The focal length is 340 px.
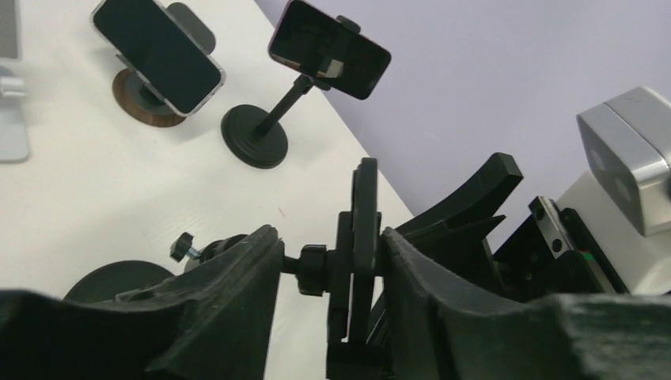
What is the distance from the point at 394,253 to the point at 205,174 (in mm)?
406

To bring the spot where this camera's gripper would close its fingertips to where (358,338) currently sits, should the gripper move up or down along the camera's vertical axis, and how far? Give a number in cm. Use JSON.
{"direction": "down", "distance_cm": 4.3}

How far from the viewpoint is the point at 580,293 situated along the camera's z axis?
14.1 cm

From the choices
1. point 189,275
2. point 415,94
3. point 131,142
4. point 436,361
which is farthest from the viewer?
point 415,94

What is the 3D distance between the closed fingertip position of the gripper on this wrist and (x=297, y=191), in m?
0.418

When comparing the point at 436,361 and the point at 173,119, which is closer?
the point at 436,361

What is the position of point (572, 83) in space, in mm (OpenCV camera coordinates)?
(390, -185, 570)

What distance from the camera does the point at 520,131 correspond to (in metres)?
0.638

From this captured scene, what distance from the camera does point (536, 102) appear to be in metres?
0.606

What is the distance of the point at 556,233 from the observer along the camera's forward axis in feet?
0.536

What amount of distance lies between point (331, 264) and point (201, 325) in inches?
4.17

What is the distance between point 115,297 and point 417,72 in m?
0.614

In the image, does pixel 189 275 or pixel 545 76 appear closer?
pixel 189 275

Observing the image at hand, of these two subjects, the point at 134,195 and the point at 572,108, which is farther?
the point at 572,108

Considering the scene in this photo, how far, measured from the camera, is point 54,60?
0.393 meters

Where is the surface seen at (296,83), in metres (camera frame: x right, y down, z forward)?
(-0.059, -0.147, 0.458)

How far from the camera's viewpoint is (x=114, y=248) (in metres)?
0.349

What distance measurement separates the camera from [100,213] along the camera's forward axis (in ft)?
1.167

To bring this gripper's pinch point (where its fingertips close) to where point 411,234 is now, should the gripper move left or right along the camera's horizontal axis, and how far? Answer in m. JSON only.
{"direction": "right", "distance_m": 0.048}

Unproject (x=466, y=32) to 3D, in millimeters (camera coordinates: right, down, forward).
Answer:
(227, -291, 612)

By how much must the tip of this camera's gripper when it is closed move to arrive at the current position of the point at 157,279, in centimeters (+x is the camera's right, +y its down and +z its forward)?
(-18.7, 7.3, 20.9)

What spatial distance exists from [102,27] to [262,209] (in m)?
0.285

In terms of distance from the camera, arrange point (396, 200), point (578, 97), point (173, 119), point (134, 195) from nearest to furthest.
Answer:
point (134, 195), point (173, 119), point (578, 97), point (396, 200)

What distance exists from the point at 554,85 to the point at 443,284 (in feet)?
2.104

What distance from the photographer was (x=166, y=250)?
38.4 cm

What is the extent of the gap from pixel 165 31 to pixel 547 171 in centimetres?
65.9

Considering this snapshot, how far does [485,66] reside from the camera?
0.620 meters
